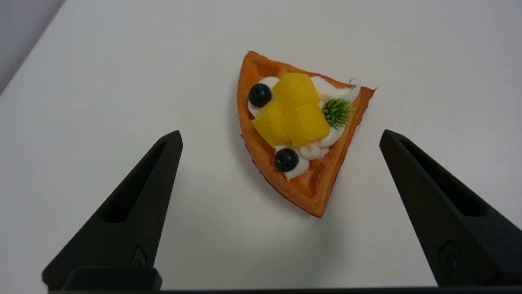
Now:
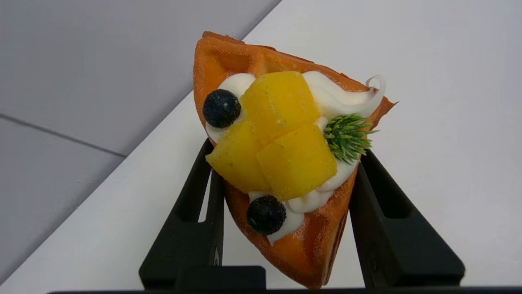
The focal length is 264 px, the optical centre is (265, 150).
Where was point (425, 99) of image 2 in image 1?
[221, 81]
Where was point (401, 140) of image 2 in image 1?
[200, 133]
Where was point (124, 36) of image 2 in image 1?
out of view
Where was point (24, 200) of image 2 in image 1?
out of view
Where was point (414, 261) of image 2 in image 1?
on the gripper
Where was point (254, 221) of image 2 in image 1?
on the gripper
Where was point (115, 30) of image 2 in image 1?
out of view
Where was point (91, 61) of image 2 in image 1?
out of view
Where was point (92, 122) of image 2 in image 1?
out of view
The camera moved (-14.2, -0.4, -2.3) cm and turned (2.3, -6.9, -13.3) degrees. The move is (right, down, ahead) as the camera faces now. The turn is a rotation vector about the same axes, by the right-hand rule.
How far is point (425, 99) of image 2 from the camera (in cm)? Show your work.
Same point in image 1: (221, 81)
Lens distortion: small
Corrected for the turn = (221, 81) rotated by (-2.3, 6.9, 13.3) degrees = (269, 88)
Disparity in x = 269 − 425 = -156 px
Pixels from centre = 269 − 265 = 4 px
Depth = (focal length × move right − pixels from centre × move ahead) / disparity = (264 × (-14.2) − 4 × (-2.3)) / (-156) = (-3748.8 − (-9.2)) / (-156) = -3739.6 / (-156) = 24.0 cm
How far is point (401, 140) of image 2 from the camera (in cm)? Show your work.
Same point in image 1: (200, 133)
Lens distortion: small
Corrected for the turn = (200, 133) rotated by (-2.3, 6.9, 13.3) degrees = (237, 133)
Disparity in x = 237 − 401 = -164 px
Pixels from centre = 237 − 265 = -28 px
Depth = (focal length × move right − pixels from centre × move ahead) / disparity = (264 × (-14.2) − (-28) × (-2.3)) / (-164) = (-3748.8 − 64.4) / (-164) = -3813.2 / (-164) = 23.3 cm
